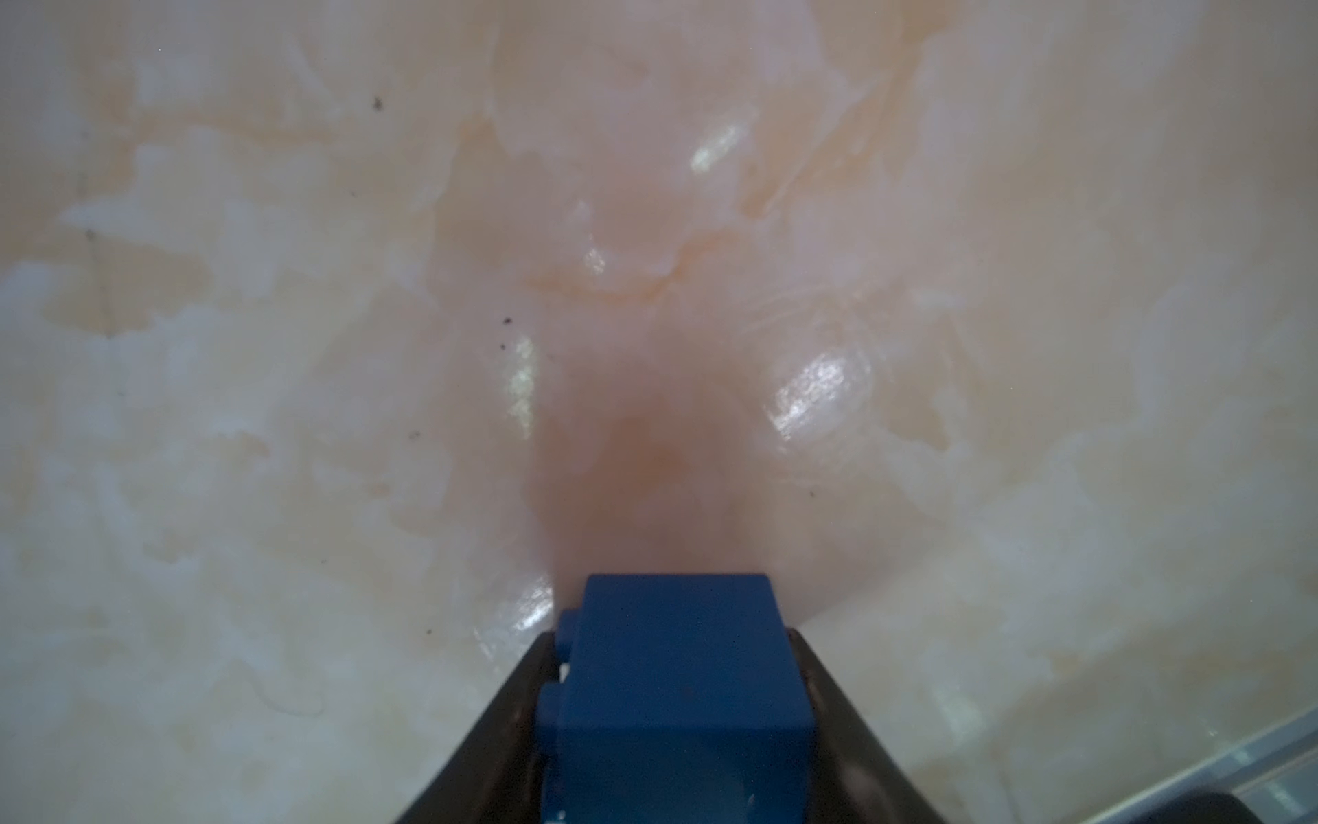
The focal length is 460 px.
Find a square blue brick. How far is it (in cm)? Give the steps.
Location: (675, 719)
Opposite edges: (541, 699), (807, 699)
Size in the image = 807 - 541 = 266 px
Physical size ≈ 4.2 cm
Depth = focal length * physical size / size in the image = 460 * 4.2 / 266 = 7.3 cm
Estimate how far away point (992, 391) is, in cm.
8.7
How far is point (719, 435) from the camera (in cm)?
8.8
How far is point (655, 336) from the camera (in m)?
0.08
